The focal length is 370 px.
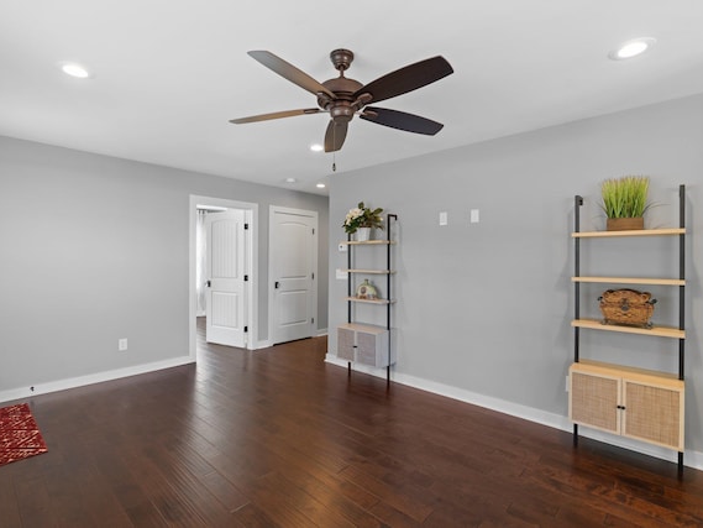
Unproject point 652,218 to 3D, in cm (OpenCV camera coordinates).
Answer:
(227, -34, 281)

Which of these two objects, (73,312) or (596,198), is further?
(73,312)

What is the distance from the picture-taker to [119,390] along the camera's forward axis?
3.90m

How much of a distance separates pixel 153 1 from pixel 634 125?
331cm

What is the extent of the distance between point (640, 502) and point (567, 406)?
3.12 feet

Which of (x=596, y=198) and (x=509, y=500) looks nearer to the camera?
(x=509, y=500)

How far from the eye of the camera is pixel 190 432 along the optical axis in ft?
9.81

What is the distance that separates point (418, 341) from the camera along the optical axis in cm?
417

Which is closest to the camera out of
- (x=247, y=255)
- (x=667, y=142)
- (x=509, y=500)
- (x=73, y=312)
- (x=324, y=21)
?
(x=324, y=21)

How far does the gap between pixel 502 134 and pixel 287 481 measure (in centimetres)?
338

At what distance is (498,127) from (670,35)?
4.62 ft

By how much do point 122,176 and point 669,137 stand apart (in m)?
5.28

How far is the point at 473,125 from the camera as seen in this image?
3.24 meters

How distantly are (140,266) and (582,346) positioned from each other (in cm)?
477

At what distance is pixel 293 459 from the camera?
8.58ft

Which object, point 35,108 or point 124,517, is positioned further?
point 35,108

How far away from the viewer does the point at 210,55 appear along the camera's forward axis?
2.10m

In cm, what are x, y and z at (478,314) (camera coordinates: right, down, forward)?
(127, 51, 369)

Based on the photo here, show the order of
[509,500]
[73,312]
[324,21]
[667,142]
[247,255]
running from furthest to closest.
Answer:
1. [247,255]
2. [73,312]
3. [667,142]
4. [509,500]
5. [324,21]

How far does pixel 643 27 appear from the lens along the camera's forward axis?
74.2 inches

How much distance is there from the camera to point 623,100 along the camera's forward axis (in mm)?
2740

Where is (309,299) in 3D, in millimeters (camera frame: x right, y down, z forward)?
(-755, 641, 6549)

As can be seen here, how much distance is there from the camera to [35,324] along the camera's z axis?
3.72 m
